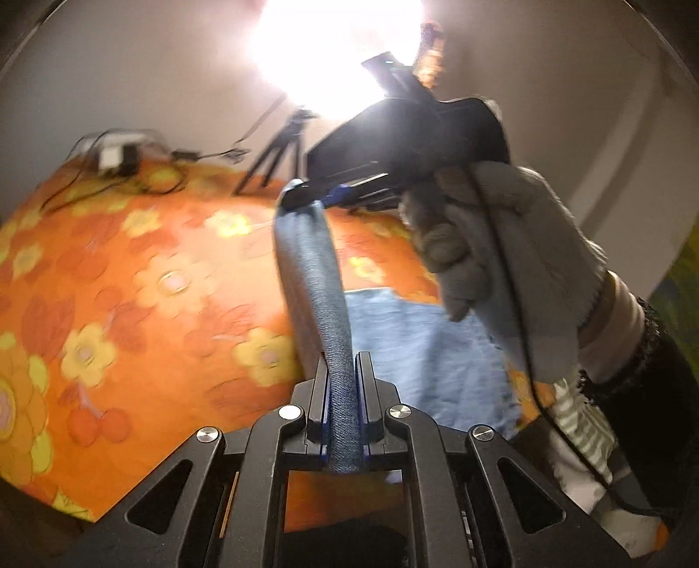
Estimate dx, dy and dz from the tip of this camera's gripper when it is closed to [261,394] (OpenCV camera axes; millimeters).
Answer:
(-79, 62, 106)

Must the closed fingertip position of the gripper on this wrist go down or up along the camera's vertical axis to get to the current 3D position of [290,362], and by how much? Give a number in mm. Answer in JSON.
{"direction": "down", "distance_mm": 40}

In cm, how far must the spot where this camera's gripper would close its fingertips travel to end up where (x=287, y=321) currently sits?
19.3

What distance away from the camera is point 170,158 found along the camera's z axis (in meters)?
0.451

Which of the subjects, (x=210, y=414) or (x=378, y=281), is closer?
(x=210, y=414)

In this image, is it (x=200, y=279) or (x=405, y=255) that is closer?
(x=200, y=279)

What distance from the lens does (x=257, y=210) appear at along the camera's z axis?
0.449 meters

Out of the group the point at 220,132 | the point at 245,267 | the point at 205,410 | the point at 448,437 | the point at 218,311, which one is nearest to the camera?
the point at 448,437

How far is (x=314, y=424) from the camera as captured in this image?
7.4 cm

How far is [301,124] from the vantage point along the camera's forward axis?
1.298ft

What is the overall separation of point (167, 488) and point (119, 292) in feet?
0.875

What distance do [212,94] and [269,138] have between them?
17.4 centimetres

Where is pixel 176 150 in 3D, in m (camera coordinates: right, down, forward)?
(-0.382, -0.323, 0.459)

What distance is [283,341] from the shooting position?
0.291 meters

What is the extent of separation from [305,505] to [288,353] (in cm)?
16.1

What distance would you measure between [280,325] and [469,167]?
0.256 metres

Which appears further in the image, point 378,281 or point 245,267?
point 378,281

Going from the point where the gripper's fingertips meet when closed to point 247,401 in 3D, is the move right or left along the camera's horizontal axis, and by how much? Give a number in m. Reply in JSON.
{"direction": "left", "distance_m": 0.090}

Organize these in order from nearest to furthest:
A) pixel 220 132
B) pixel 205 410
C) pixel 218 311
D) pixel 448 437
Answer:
pixel 448 437 → pixel 205 410 → pixel 218 311 → pixel 220 132

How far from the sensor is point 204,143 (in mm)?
474

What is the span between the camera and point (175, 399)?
0.602 ft

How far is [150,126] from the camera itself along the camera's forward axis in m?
0.396

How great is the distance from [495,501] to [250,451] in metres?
0.061

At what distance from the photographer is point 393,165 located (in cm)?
11.8

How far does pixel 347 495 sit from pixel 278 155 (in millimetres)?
524

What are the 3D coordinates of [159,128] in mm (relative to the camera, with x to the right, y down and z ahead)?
(-414, -367, 408)

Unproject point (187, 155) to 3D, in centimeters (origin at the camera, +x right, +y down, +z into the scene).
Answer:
(-35.0, -30.4, 46.7)
